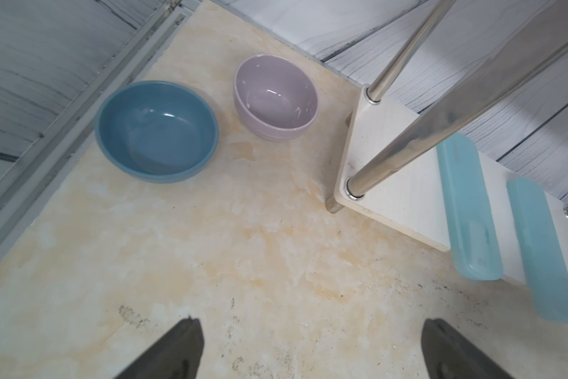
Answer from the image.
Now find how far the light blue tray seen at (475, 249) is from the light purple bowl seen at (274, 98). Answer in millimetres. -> They're about 339 mm apart.
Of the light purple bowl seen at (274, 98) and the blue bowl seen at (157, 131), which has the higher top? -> The light purple bowl is taller.
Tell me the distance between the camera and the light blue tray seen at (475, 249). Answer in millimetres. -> It's 318 mm away.
